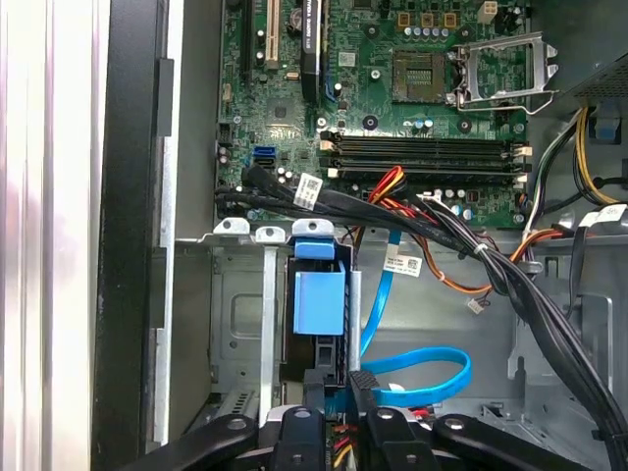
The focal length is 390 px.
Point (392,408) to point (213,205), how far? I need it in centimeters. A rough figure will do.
about 23cm

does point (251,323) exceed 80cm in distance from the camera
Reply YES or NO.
NO

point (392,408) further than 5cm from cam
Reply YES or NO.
YES

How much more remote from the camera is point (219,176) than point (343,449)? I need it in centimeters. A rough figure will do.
about 14cm

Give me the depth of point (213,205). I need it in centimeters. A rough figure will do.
about 31cm

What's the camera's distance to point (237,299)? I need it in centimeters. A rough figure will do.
about 32cm

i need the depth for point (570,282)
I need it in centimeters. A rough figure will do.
about 23cm

